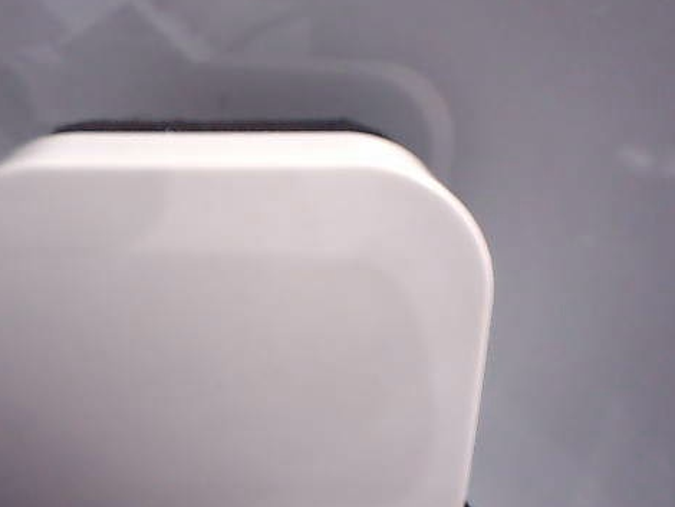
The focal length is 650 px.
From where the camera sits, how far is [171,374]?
0.070 metres

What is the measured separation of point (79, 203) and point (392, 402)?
40 mm

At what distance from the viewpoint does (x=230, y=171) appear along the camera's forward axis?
0.065 metres

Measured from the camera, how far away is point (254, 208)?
66mm

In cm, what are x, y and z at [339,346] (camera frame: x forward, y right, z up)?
(7.2, 0.0, -1.0)

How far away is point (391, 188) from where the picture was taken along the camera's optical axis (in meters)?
0.067

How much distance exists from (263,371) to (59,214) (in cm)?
2.7

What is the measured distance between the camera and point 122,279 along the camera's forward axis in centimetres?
6.6

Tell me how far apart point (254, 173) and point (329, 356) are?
0.072 ft

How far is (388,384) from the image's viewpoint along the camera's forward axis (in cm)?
7.4

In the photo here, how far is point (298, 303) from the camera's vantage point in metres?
0.070

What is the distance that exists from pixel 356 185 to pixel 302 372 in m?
0.022

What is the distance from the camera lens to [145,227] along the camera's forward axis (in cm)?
6.5

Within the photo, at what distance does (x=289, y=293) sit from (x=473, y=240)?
0.020 meters

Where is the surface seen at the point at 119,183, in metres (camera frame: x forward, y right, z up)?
(0.064, -0.022, 0.007)

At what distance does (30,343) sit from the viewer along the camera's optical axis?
6.7cm

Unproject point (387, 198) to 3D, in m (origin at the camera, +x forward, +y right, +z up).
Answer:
(0.067, 0.005, 0.006)
